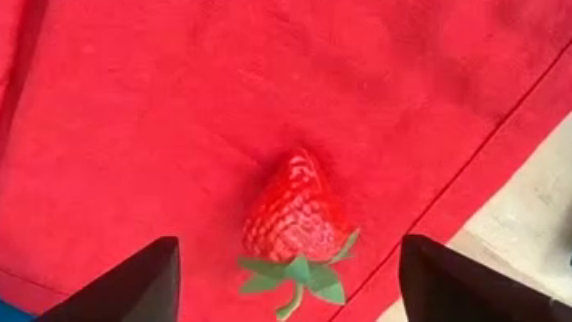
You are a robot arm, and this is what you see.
[request] How far must the end effector move forward until its tips are level with the strawberry, in metres? Number only.
[reply] 0.040
